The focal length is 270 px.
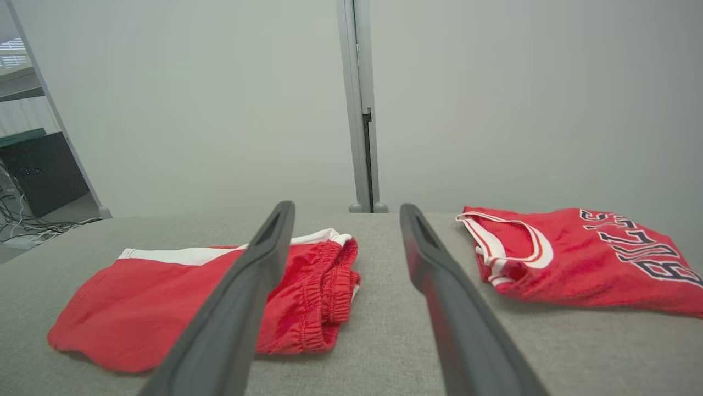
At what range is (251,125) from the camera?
0.74 metres

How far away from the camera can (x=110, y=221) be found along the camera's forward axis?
0.57 metres

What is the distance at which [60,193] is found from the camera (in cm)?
171.3

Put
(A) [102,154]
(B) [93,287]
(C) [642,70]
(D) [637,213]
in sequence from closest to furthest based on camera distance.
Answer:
1. (B) [93,287]
2. (C) [642,70]
3. (D) [637,213]
4. (A) [102,154]

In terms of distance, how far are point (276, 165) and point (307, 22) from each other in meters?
0.37

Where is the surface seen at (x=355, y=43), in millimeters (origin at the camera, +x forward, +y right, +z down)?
(617, 10, -345)

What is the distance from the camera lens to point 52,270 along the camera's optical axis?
38.3 centimetres

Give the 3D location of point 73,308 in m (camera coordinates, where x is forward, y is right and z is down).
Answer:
(0.268, -0.291, 0.121)

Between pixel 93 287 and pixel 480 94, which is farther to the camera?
pixel 480 94

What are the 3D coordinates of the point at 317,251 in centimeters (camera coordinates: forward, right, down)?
(28.8, -3.5, 6.2)

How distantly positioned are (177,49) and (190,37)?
5.4cm

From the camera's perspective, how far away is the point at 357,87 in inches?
25.78

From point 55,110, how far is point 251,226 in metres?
0.96

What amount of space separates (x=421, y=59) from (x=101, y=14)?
2.808 feet

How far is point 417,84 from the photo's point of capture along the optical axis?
0.63 metres

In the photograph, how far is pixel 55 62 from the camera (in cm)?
78.1

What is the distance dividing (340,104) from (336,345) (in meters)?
0.57

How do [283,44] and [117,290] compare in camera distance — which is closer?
[117,290]

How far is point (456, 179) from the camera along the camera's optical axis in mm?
700

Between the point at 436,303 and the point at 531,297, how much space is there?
21.4 centimetres

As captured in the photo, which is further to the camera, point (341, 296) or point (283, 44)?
point (283, 44)

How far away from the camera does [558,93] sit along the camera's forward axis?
576 millimetres

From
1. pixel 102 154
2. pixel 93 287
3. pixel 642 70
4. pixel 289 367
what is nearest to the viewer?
pixel 289 367
